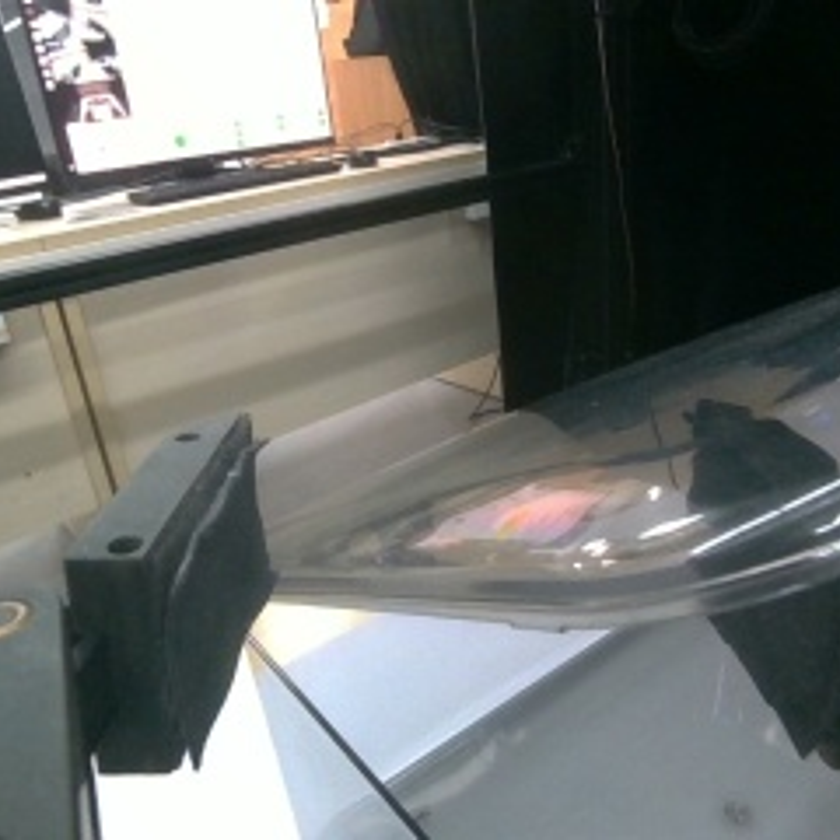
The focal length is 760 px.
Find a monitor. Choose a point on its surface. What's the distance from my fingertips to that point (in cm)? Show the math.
Where the fingertips would meet: pixel (464, 471), depth ≈ 11.4 cm
Monitor: pixel (180, 82), depth ≈ 153.8 cm
Forward = object depth - fingertip depth = 153.8 - 11.4 = 142.4 cm
Right of the fingertips ≈ -45.7 cm
Down from the fingertips ≈ -69.7 cm
Straight-line distance = sqrt(forward^2 + right^2 + down^2) = sqrt(142.4^2 + (-45.7)^2 + (-69.7)^2) = 165.0 cm
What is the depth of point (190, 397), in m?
1.447
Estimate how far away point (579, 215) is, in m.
1.348
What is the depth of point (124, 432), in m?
1.389
